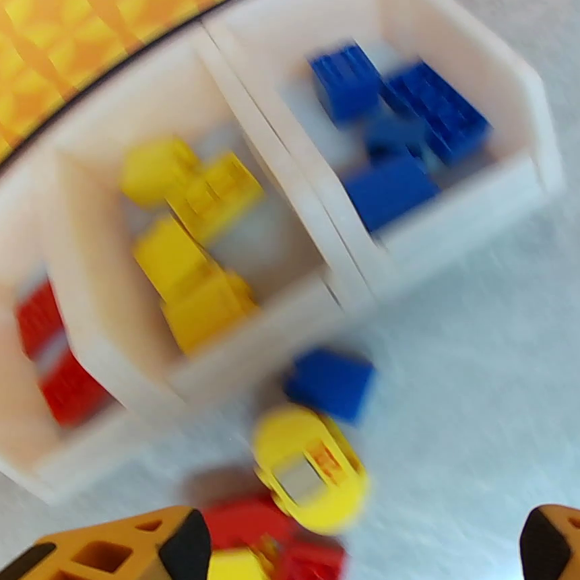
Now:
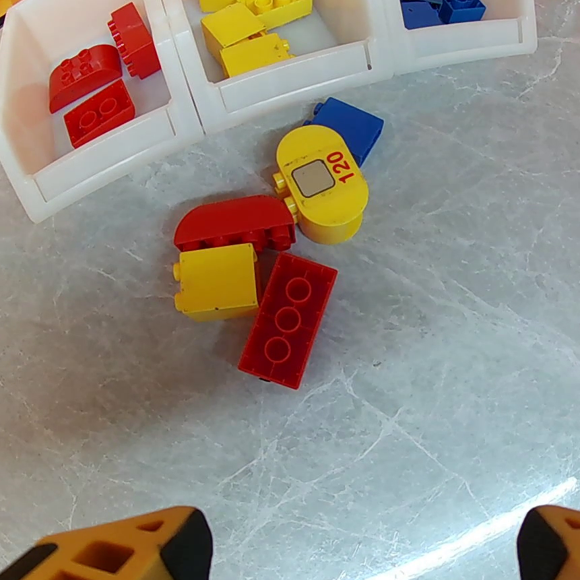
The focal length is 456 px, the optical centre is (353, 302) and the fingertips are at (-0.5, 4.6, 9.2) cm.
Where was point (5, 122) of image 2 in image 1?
out of view
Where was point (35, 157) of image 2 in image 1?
[28, 439]
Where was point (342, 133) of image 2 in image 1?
[323, 404]
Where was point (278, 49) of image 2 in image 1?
[226, 302]
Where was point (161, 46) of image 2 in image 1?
[88, 365]
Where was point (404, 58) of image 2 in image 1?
[383, 276]
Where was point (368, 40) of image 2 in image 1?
[328, 275]
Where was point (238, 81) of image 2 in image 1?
[187, 368]
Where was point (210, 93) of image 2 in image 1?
[160, 392]
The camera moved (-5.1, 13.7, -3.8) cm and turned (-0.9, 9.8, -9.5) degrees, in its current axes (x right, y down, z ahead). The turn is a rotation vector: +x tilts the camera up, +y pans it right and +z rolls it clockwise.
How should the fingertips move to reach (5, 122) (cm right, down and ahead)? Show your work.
Same point in image 1: out of view, so can't triangulate
Depth by eye: about 18.0 cm
Right of the camera: about -20.0 cm
Down from the camera: about -10.4 cm
Offset = (right, down, depth) - fingertips = (-20.0, -10.4, 18.0) - (-0.5, 4.6, 9.2) = (-19.5, -15.0, 8.8) cm
Is that point where the fingertips would close? no
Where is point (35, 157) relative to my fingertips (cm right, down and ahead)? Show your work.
Same point in image 1: (28, 439)
Lens distortion: too large to triangulate
Depth by eye: about 21.6 cm
Right of the camera: about -20.0 cm
Down from the camera: about -9.1 cm
Offset = (right, down, depth) - fingertips = (-20.0, -9.1, 21.6) - (-0.5, 4.6, 9.2) = (-19.5, -13.7, 12.4) cm
Is that point where the fingertips would close? no
